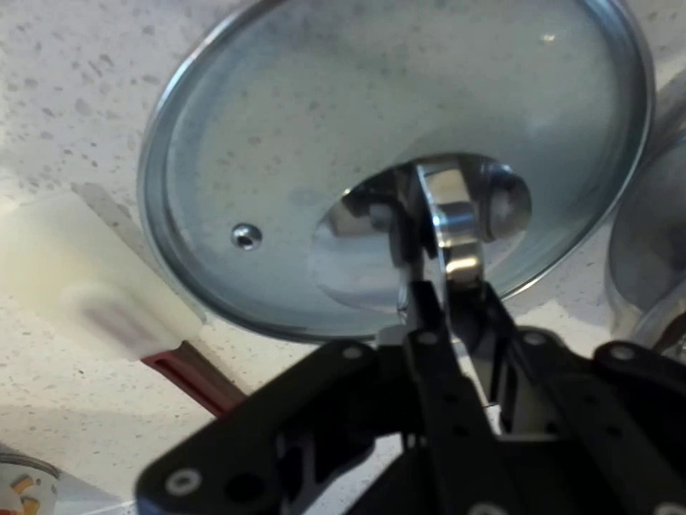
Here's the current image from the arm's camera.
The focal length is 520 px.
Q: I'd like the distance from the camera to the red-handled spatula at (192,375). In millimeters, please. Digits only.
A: 257
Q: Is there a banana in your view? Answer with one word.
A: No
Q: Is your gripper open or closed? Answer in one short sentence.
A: My gripper looks closed around the metal handle.
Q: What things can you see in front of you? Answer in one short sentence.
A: I can see a glass lid with a metal handle, a spatula, part of a can or cup at the lower left, and part of a clear, shiny object at the right, all on a speckled countertop.
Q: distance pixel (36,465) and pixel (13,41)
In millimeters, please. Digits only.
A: 270
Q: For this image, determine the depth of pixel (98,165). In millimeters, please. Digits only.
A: 166
